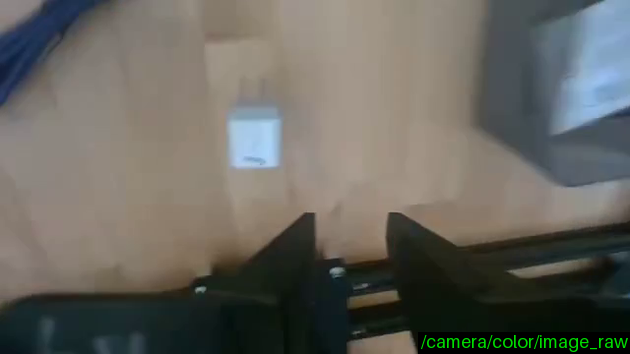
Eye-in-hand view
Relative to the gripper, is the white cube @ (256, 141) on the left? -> yep
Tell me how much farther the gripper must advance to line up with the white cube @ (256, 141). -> around 11.1 cm
